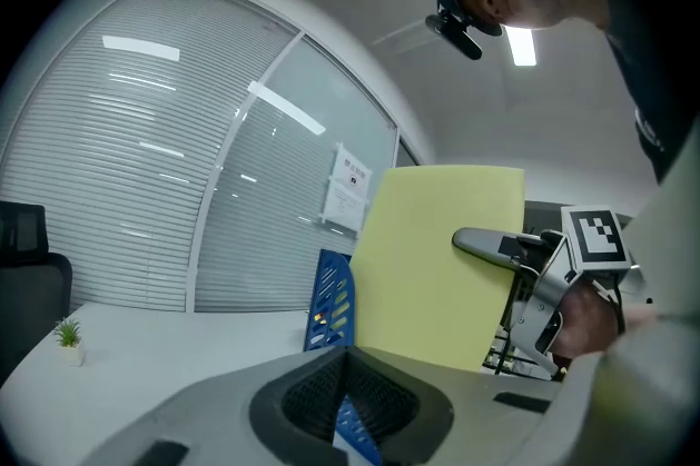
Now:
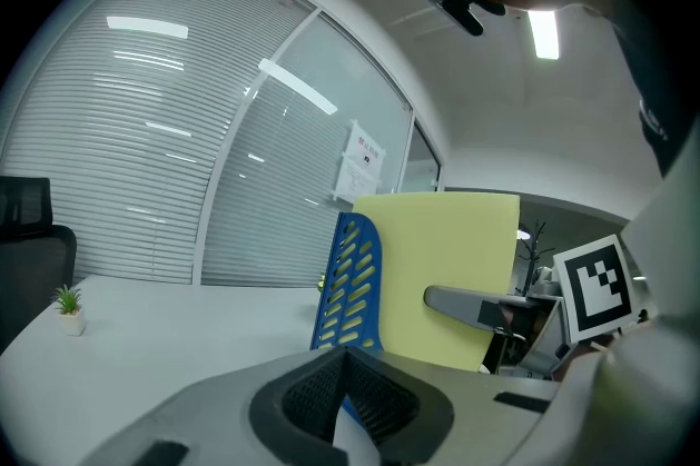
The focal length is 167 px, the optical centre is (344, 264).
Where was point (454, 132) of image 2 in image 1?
[440, 145]
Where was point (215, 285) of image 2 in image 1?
[208, 312]
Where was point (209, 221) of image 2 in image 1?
[201, 246]
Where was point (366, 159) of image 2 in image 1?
[353, 180]
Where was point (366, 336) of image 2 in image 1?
hidden
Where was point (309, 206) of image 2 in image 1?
[300, 226]
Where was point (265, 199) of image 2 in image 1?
[255, 223]
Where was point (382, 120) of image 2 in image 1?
[368, 139]
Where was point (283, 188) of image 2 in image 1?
[272, 211]
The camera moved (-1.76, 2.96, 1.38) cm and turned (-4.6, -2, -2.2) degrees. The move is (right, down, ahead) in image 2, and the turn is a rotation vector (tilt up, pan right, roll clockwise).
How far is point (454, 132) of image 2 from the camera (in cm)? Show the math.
In image 1: (440, 145)
Lens distortion: too large to triangulate
Depth by eye ≈ 183.3 cm
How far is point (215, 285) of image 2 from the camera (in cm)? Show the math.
In image 1: (208, 312)
Lens distortion: too large to triangulate
Depth by eye ≈ 56.7 cm
